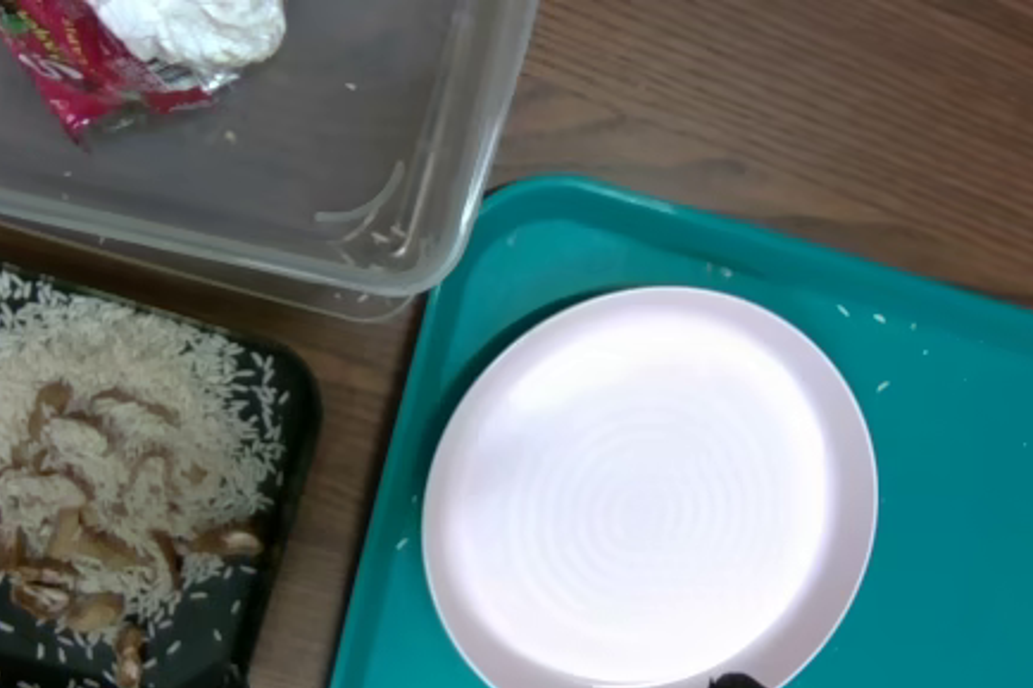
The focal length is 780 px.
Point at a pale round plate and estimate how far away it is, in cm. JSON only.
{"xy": [650, 524], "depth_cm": 32.1}
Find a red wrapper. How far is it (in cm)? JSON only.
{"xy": [105, 86], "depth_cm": 23.8}
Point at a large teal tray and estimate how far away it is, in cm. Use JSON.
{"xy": [1019, 677], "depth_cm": 36.4}
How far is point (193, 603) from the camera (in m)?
0.311
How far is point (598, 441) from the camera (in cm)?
31.1
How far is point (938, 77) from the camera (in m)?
0.312
